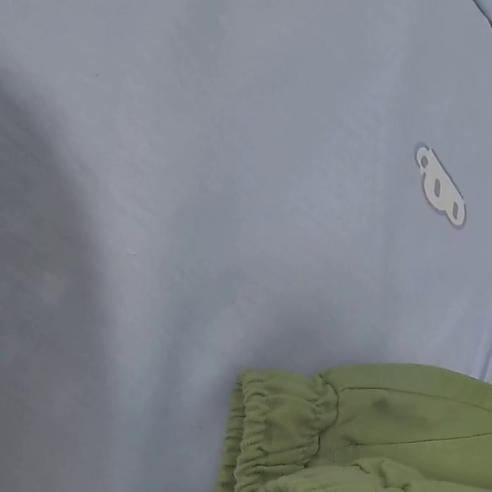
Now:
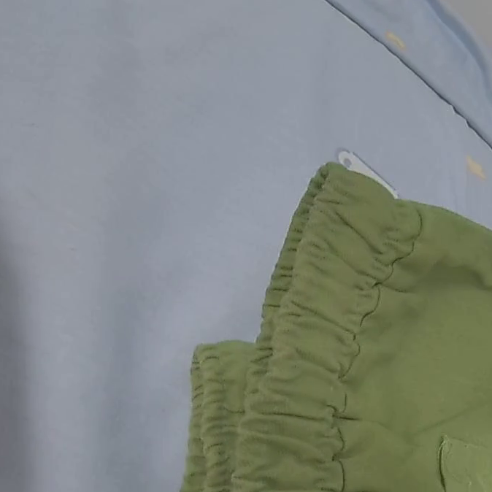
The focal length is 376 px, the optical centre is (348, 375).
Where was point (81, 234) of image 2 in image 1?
[136, 226]
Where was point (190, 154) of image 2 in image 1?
[266, 135]
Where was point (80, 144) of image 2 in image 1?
[146, 106]
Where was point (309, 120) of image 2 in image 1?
[397, 106]
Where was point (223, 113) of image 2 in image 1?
[308, 85]
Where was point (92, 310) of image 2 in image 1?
[141, 318]
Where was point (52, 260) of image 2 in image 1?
[103, 255]
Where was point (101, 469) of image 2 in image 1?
[137, 481]
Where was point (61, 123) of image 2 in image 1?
[127, 74]
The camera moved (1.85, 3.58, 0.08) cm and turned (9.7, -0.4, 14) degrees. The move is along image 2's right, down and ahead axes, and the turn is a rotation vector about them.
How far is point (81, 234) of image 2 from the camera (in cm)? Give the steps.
Match in image 1: (136, 226)
Lens distortion: too large to triangulate
Depth by eye ≈ 10.5 cm
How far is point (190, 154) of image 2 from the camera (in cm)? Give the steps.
Match in image 1: (266, 135)
Lens distortion: too large to triangulate
Depth by eye ≈ 14.1 cm
